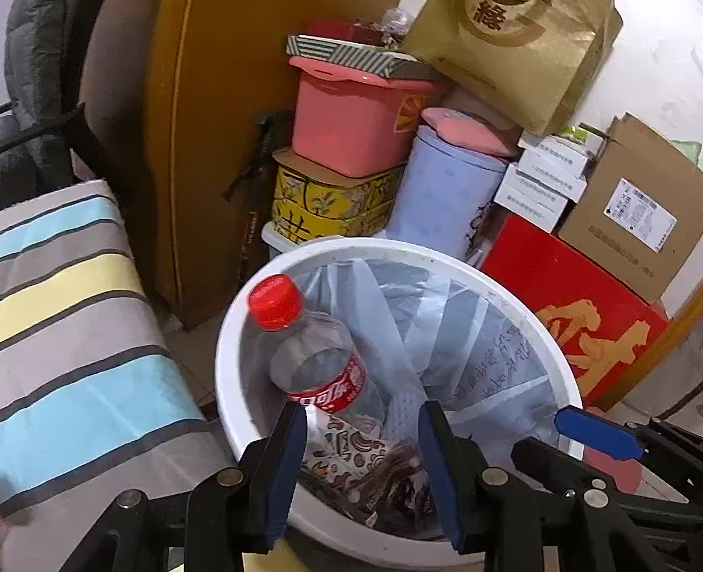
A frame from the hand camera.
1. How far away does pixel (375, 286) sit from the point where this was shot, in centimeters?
30.0 centimeters
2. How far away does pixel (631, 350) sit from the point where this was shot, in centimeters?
52.1 centimeters
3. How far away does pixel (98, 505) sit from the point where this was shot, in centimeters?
9.7 centimeters
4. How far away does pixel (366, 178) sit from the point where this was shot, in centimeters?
65.2 centimeters
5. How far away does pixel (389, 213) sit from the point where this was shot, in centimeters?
80.5 centimeters
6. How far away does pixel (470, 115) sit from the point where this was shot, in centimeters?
59.4 centimeters
